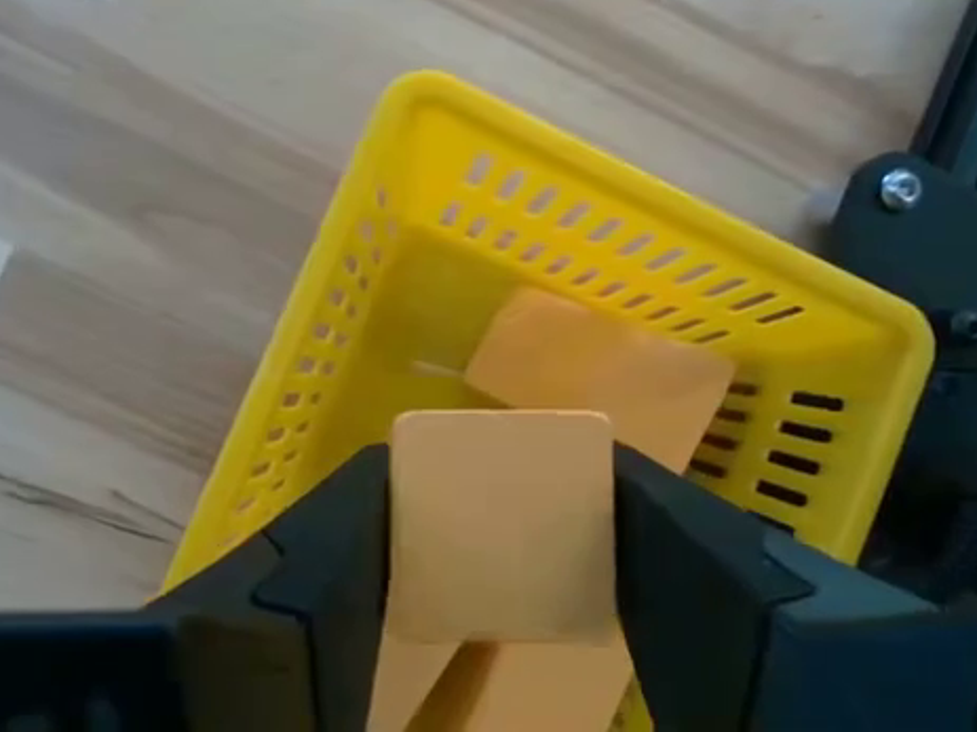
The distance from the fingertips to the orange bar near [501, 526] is 2.1 centimetres.
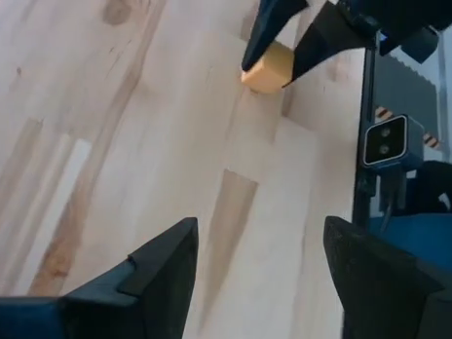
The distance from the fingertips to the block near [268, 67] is 17.1 centimetres.
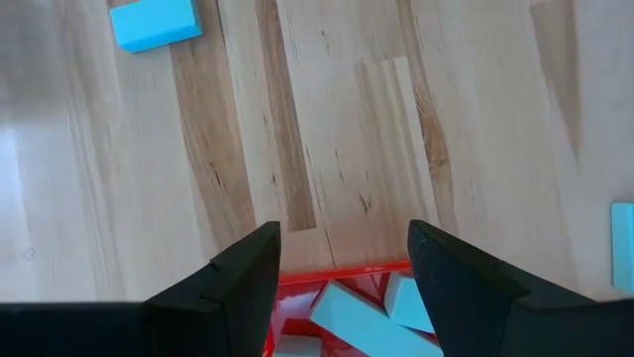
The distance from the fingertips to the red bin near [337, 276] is 12.9 centimetres.
